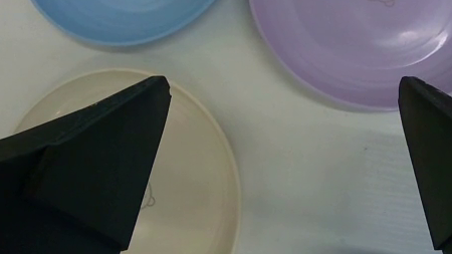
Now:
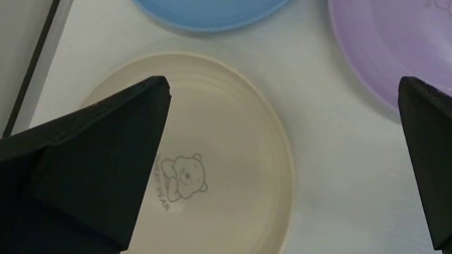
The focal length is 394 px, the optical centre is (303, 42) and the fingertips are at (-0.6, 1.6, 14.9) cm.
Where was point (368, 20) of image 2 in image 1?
[290, 13]
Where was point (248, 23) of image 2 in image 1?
[174, 31]
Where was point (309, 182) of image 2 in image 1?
[254, 178]
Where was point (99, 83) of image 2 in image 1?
[30, 109]
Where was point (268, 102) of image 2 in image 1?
[203, 106]
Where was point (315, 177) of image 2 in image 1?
[260, 172]
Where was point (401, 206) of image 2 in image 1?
[347, 187]
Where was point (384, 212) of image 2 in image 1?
[331, 195]
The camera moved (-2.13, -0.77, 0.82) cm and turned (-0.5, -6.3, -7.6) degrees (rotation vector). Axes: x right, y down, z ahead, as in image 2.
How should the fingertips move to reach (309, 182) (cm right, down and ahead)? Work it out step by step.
Same point in image 1: (254, 178)
Lens distortion: small
Without the rotation = (254, 178) rotated by (0.5, 6.3, 7.6) degrees = (280, 168)
Disparity in x = 280 − 309 = -29 px
Pixels from centre = 280 − 303 = -23 px
Depth = (focal length × move right − pixels from centre × move ahead) / disparity = (394 × (-2.13) − (-23) × 0.82) / (-29) = (-839.22 − (-18.86)) / (-29) = -820.36 / (-29) = 28.3 cm
Right of the camera = (x − centre x) × depth / focal length = (309 − 303) × 28.3 / 394 = 0.4 cm
Down from the camera = (y − centre y) × depth / focal length = (182 − 42) × 28.3 / 394 = 10.1 cm
Offset = (right, down, depth) − fingertips = (0.4, 10.1, 28.3) − (-0.6, 1.6, 14.9) = (1.0, 8.5, 13.4) cm
If I closed now, would that point be between the fingertips? no
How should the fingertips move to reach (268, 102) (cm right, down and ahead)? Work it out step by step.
Same point in image 1: (203, 106)
Lens distortion: small
Without the rotation = (203, 106) rotated by (0.5, 6.3, 7.6) degrees = (241, 90)
Disparity in x = 241 − 268 = -27 px
Pixels from centre = 241 − 303 = -62 px
Depth = (focal length × move right − pixels from centre × move ahead) / disparity = (394 × (-2.13) − (-62) × 0.82) / (-27) = (-839.22 − (-50.84)) / (-27) = -788.38 / (-27) = 29.2 cm
Right of the camera = (x − centre x) × depth / focal length = (268 − 303) × 29.2 / 394 = -2.6 cm
Down from the camera = (y − centre y) × depth / focal length = (102 − 42) × 29.2 / 394 = 4.4 cm
Offset = (right, down, depth) − fingertips = (-2.6, 4.4, 29.2) − (-0.6, 1.6, 14.9) = (-2.0, 2.8, 14.3) cm
If I closed now, would that point be between the fingertips? no
